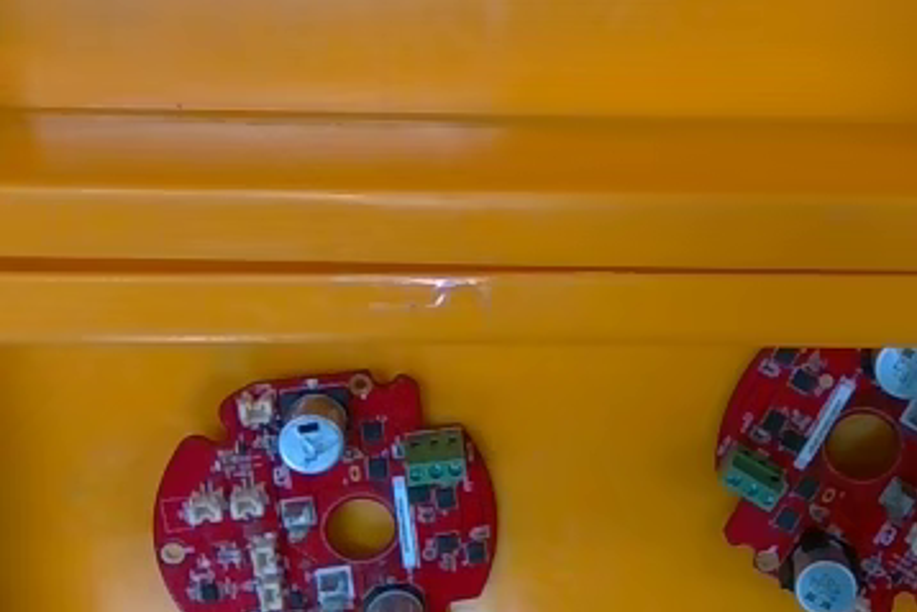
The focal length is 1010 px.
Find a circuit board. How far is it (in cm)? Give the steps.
Location: (270, 528)
Opposite edges: (154, 542), (496, 508)
Apparent size = sqrt((496 - 154)^2 + (542 - 508)^2) = 344 px
Actual size: about 9.4 cm
Distance from the camera = focal length * actual size / apparent size = 1010 * 9.4 / 344 = 27.6 cm
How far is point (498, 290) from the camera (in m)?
0.199
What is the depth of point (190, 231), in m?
0.201
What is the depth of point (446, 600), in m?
0.289
